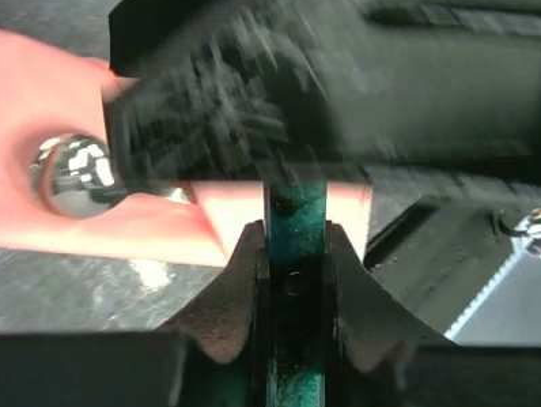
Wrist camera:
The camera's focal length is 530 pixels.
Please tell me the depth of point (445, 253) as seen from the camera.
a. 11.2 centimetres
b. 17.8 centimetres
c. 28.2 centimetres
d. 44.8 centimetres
d.
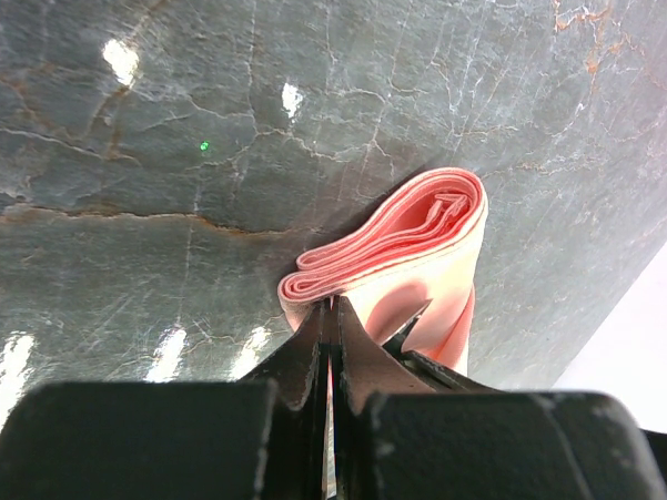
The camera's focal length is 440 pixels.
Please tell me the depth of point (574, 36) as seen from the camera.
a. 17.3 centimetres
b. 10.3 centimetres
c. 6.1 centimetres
a.
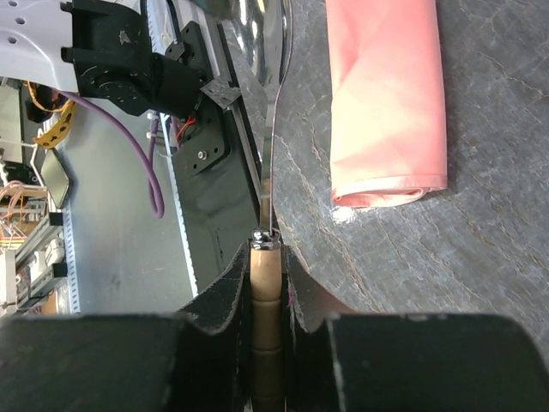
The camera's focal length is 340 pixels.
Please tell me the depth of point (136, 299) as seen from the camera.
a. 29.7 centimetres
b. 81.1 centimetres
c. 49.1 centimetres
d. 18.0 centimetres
c.
